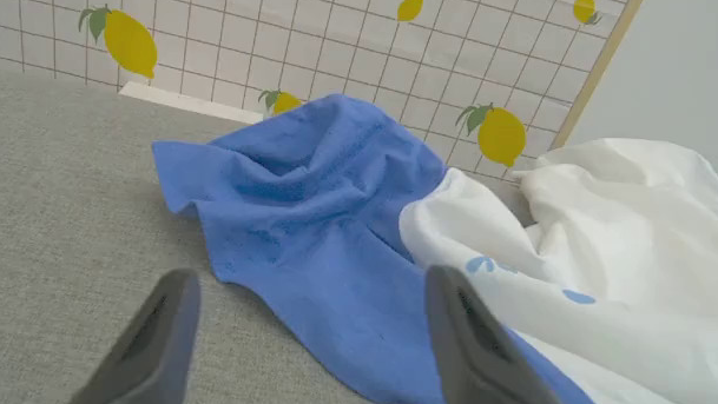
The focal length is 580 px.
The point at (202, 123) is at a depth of 391 mm.
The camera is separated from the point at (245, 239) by 247 mm.
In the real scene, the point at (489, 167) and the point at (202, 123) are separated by 674 mm, point to point.
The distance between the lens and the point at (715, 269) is 336 mm.
